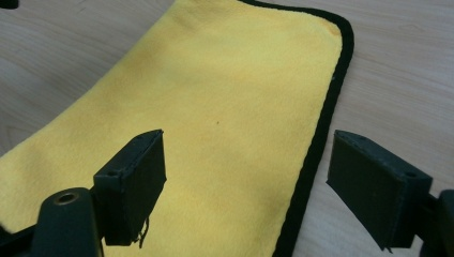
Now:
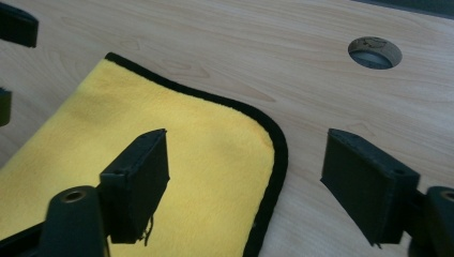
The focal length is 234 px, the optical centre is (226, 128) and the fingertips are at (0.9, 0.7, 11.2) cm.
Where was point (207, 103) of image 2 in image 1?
[280, 11]
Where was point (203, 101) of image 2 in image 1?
[277, 10]
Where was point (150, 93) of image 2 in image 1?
[231, 7]
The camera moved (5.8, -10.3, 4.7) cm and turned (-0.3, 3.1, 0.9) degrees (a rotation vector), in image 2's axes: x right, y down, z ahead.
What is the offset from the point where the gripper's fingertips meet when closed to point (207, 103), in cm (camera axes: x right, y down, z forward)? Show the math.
Match in image 1: (280, 11)
Lens distortion: small
Without the rotation = (280, 11) rotated by (0.3, -3.1, -0.9) degrees = (265, 10)
Disparity in y = 10 − 103 = -93 px
Pixels from centre = 10 − 128 = -118 px
Depth = (focal length × move down − pixels from centre × move ahead) ÷ disparity = (234 × (-10.3) − (-118) × 4.7) ÷ (-93) = (-2410.2 − (-554.6)) ÷ (-93) = -1855.6 ÷ (-93) = 20.0 cm
Right of the camera = (x − centre x) × depth ÷ focal length = (207 − 226) × 20.0 ÷ 234 = -1.6 cm
Down from the camera = (y − centre y) × depth ÷ focal length = (103 − 128) × 20.0 ÷ 234 = -2.1 cm
Offset = (right, down, depth) − fingertips = (-1.6, -2.1, 20.0) − (0.9, 0.7, 11.2) = (-2.5, -2.8, 8.8) cm
If I closed now, would that point be between the fingertips? no
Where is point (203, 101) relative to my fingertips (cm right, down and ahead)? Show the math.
Match in image 1: (277, 10)
Lens distortion: small
Without the rotation = (277, 10) rotated by (0.3, -3.1, -0.9) degrees = (262, 9)
Disparity in y = 9 − 101 = -92 px
Pixels from centre = 9 − 128 = -119 px
Depth = (focal length × move down − pixels from centre × move ahead) ÷ disparity = (234 × (-10.3) − (-119) × 4.7) ÷ (-92) = (-2410.2 − (-559.3)) ÷ (-92) = -1850.9 ÷ (-92) = 20.1 cm
Right of the camera = (x − centre x) × depth ÷ focal length = (203 − 226) × 20.1 ÷ 234 = -2.0 cm
Down from the camera = (y − centre y) × depth ÷ focal length = (101 − 128) × 20.1 ÷ 234 = -2.3 cm
Offset = (right, down, depth) − fingertips = (-2.0, -2.3, 20.1) − (0.9, 0.7, 11.2) = (-2.9, -3.0, 8.9) cm
If I closed now, would that point be between the fingertips? no
